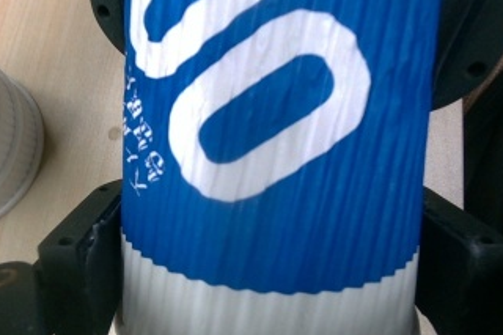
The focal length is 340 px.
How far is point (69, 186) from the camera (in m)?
0.149
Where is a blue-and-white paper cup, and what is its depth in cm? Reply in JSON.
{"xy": [277, 109], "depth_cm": 4.5}
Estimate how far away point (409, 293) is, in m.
0.059
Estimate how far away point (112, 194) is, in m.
0.086
